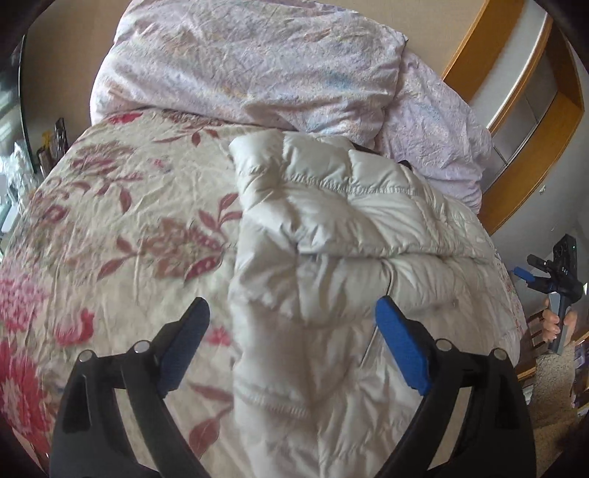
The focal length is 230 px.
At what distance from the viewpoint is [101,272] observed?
0.14 meters

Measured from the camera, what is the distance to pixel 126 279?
0.15 meters

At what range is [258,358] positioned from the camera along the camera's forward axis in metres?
0.13

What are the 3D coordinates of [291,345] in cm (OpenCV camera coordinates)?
(-0.2, 7.1, 14.1)

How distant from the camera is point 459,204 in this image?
1.338ft

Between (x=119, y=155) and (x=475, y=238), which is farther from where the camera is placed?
(x=475, y=238)

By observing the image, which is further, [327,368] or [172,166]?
[172,166]

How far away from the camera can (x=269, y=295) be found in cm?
16.8

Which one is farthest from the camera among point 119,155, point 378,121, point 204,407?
point 378,121

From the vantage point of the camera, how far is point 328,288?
0.18 meters

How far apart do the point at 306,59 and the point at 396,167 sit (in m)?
0.27

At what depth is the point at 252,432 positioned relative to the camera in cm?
9.9

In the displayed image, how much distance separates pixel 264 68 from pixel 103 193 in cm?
33.7

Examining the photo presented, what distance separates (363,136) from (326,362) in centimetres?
42.3

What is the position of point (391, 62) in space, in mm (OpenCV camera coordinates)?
(218, -396, 352)

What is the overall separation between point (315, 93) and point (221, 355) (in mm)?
424

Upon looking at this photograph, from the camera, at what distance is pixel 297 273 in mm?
190
